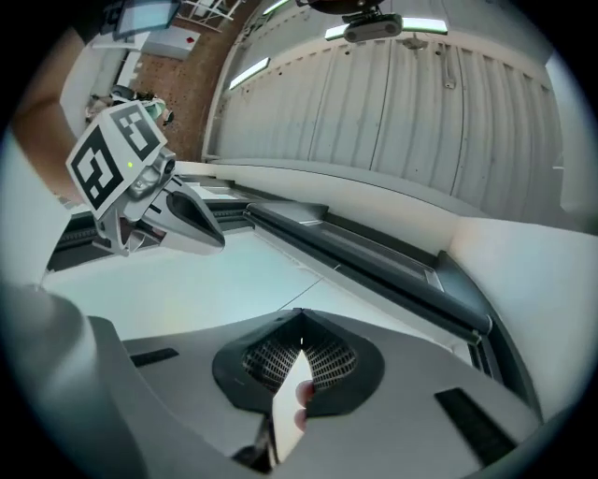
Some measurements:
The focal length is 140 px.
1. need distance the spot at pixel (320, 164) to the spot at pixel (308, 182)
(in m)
Somewhere around 0.216 m.
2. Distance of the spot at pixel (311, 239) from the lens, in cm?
Its depth is about 36.8 cm.
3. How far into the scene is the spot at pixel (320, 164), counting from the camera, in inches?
I'd estimate 47.1 in.
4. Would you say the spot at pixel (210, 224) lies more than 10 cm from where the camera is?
yes
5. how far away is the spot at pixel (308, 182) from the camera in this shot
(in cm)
It's about 120.6 cm away.
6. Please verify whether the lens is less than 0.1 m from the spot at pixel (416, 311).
no
